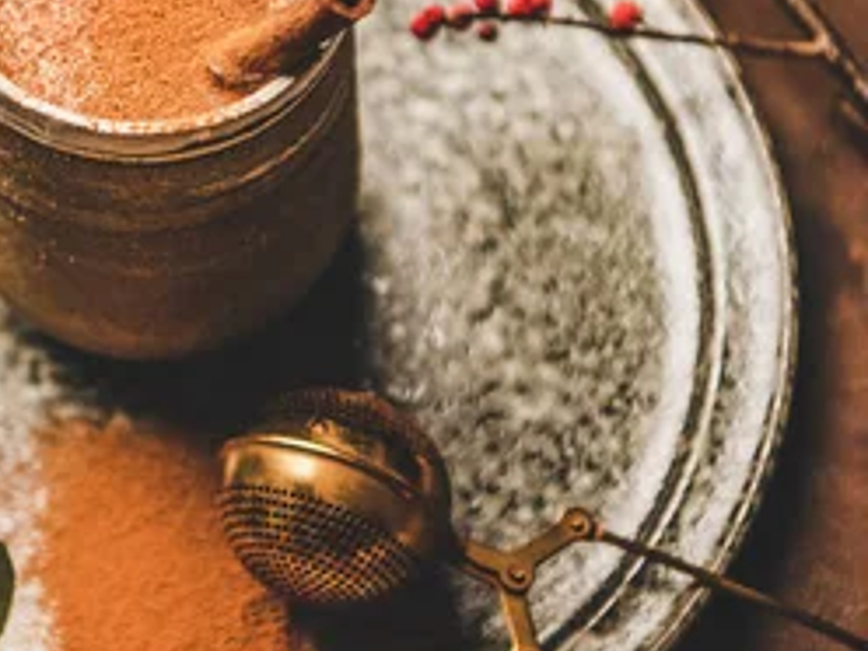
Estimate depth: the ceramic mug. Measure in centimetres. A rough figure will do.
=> 53 cm
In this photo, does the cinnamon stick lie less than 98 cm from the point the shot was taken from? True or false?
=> true
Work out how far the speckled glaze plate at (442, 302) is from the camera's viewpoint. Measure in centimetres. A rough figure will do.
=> 61 cm
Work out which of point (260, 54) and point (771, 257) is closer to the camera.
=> point (260, 54)
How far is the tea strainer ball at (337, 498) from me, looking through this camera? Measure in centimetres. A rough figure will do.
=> 55 cm
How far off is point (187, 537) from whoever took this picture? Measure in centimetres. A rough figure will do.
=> 59 cm
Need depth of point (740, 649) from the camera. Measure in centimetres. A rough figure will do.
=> 61 cm
